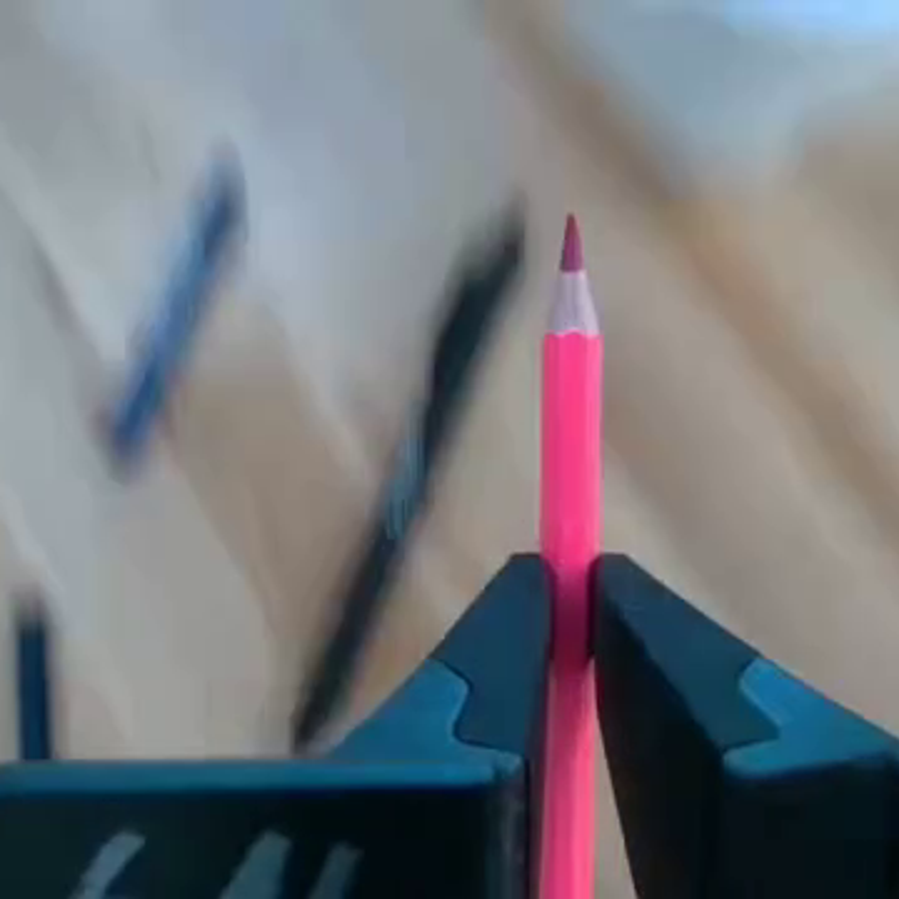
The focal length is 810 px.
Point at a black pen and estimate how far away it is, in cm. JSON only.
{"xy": [488, 273], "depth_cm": 21.6}
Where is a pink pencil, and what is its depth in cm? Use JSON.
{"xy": [570, 358], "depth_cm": 10.0}
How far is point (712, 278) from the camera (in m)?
0.22
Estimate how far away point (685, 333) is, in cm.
21.4
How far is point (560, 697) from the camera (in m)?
0.10
